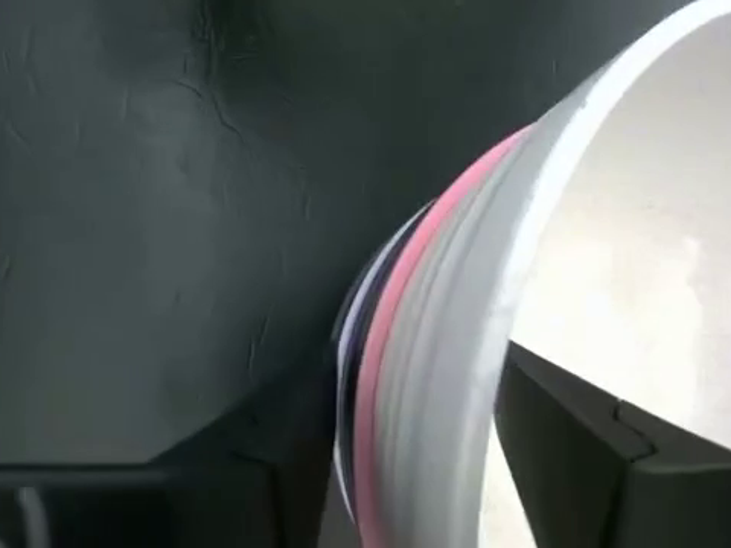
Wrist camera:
- distance from camera to the spot at (172, 428): 218 millimetres
- depth at the spot at (439, 181): 255 millimetres
- front-most of the spot at (133, 331), the spot at (527, 233): the spot at (527, 233)
- closest to lens, the spot at (669, 318) or the spot at (172, 285): the spot at (669, 318)
- depth at the spot at (316, 286): 237 millimetres
